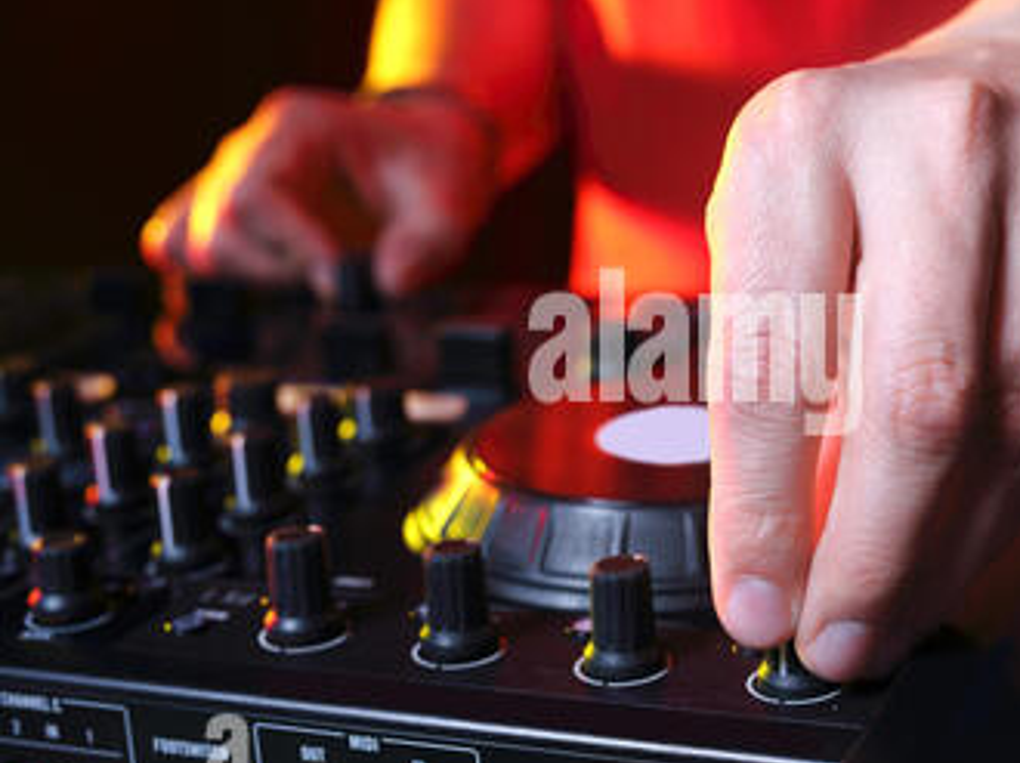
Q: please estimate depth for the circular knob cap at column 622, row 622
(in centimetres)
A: The circular knob cap at column 622, row 622 sits about 35.0 cm away.
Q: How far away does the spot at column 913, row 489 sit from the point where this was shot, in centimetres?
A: The camera is 33.1 cm from the spot at column 913, row 489.
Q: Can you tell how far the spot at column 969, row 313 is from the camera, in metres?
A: 0.324 m from the camera.
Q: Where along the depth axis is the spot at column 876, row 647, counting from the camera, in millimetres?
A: I'd estimate 338 mm.
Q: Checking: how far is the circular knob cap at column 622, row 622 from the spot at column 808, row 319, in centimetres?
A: Estimated: 6.4 cm.
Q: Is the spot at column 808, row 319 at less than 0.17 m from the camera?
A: no
